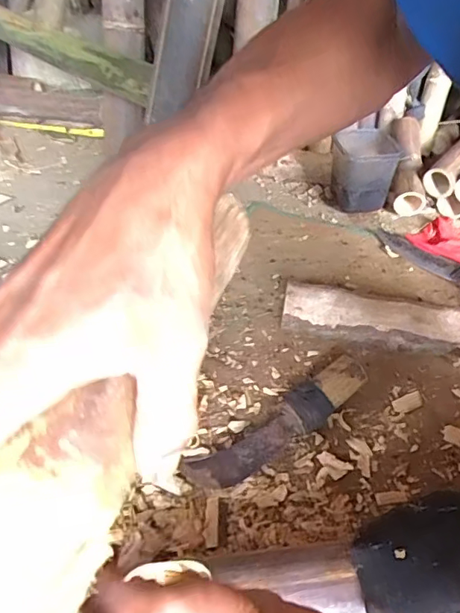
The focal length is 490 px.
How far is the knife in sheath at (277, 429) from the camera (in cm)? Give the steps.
Endpoints: (190, 485), (363, 368)
Actual size ~ 23.8 cm
Apparent size = sqrt((363 - 190)**2 + (485 - 368)**2) = 209 px
Distance from the camera = focal length * actual size / apparent size = 490 * 23.8 / 209 = 55.8 cm
